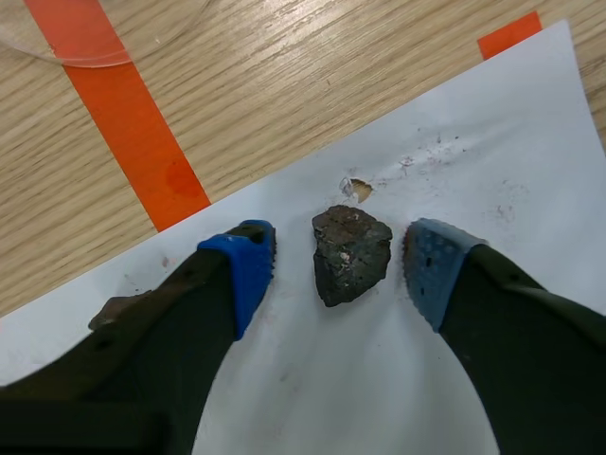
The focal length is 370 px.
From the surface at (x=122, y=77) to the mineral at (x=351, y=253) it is 9.0 cm.
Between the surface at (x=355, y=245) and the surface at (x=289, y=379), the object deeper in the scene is the surface at (x=289, y=379).
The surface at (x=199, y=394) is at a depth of 9.9 cm.
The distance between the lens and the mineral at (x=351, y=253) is 10.6 cm.
